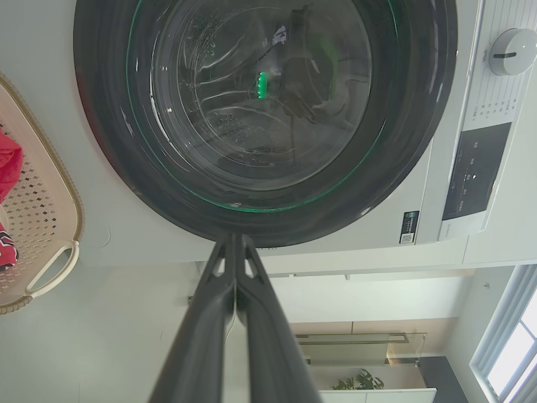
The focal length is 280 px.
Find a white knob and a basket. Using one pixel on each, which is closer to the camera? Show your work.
White knob: pixel (514, 62), depth ≈ 25.5 cm
Basket: pixel (41, 211), depth ≈ 38.8 cm
Depths: 25.5 < 38.8
Answer: white knob
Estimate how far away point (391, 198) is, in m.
0.35
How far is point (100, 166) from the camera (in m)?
0.42
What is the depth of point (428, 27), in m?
0.24
